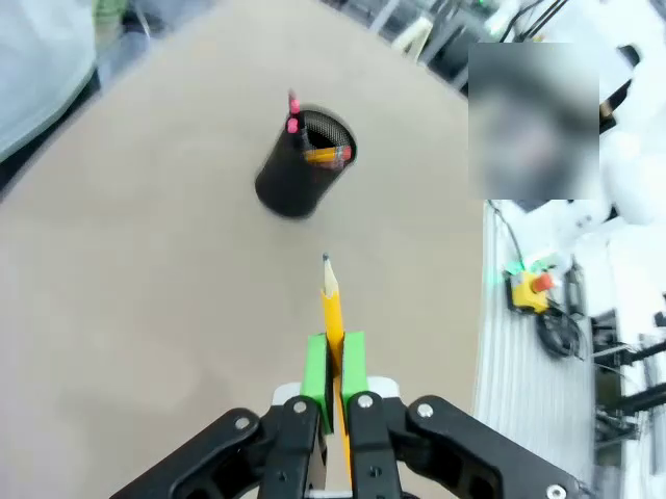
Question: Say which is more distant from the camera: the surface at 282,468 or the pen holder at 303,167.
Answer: The pen holder at 303,167.

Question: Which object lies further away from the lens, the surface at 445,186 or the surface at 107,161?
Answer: The surface at 445,186.

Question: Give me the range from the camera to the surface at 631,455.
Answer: ~25.0 inches.

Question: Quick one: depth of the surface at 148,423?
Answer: ~10.9 inches.

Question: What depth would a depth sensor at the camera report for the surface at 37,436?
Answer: ~8.7 inches.

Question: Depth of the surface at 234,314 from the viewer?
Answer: ~14.2 inches.

